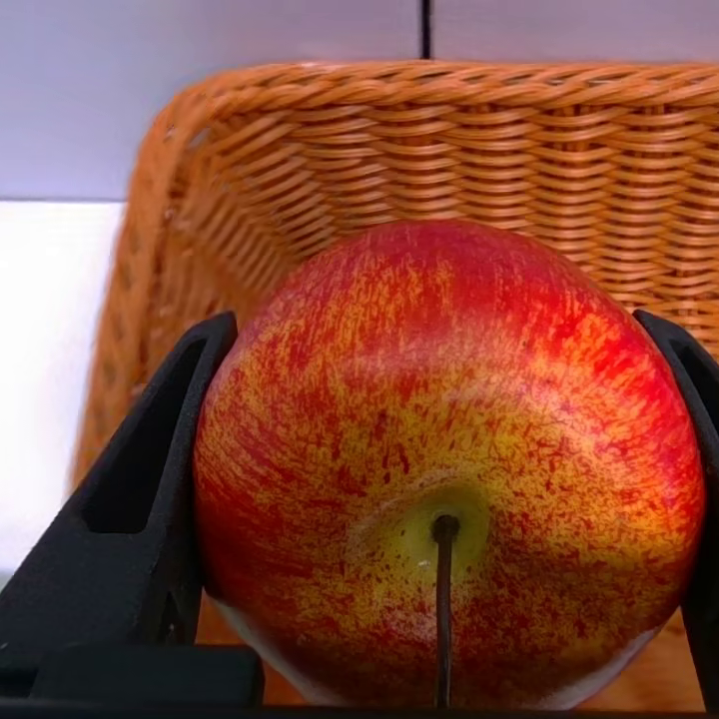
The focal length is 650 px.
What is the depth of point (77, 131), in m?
0.242
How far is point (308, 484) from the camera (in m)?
0.076
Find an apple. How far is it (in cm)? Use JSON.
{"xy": [442, 385], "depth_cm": 7.2}
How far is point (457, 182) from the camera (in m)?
0.218
